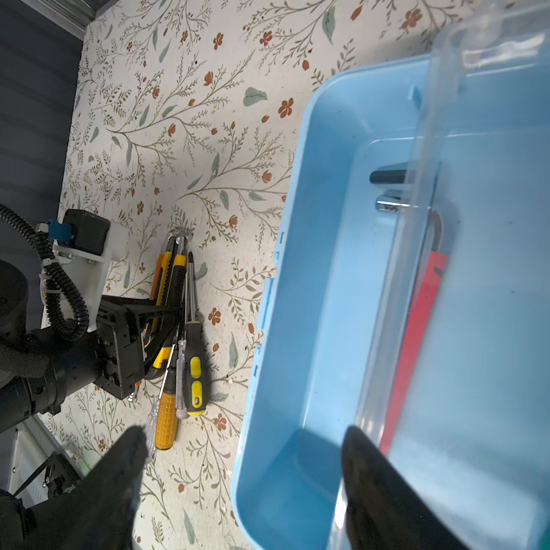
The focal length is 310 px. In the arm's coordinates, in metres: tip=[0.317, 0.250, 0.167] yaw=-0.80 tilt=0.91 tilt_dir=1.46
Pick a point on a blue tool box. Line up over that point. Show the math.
Blue tool box: at (539, 124)
Spot straight below the gripper: (381, 380)
Offset right in the image ≈ 0.097 m
Offset up in the image ≈ 0.136 m
Image right, in the arm's axes = (cos(yaw), sin(yaw)) = (cos(-0.80), sin(-0.80)) = (0.697, -0.717)
Image up, in the arm's axes = (-sin(yaw), cos(yaw)) = (0.717, 0.697)
Move = offset right * image right + offset up * image up = 0.097 * (0.697, -0.717) + 0.136 * (0.717, 0.697) = (0.165, 0.025) m
Target = tip + move = (0.317, 0.250) + (0.165, 0.025) = (0.482, 0.275) m
Length of the move = sqrt(0.165^2 + 0.025^2) = 0.167 m
Lined up to begin with (within 0.02 m)? 0.167 >= 0.02, so no
